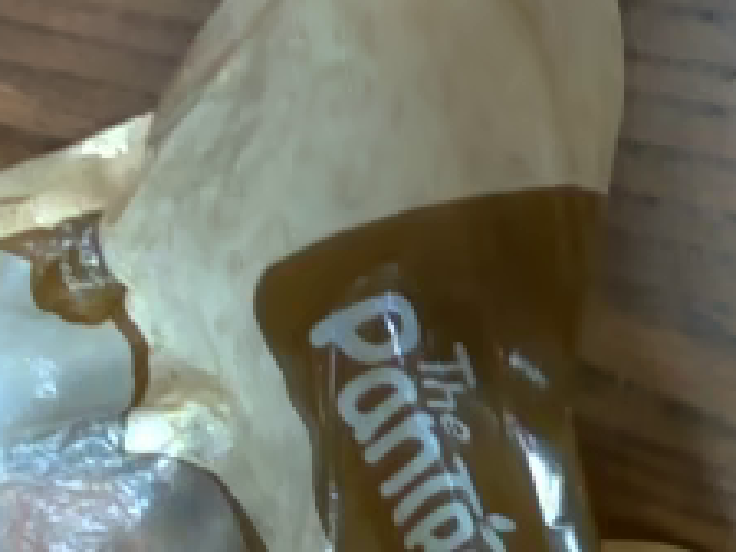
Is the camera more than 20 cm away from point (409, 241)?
No.
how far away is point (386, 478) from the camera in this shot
About 13.1 cm.
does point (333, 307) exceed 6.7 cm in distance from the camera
Yes.
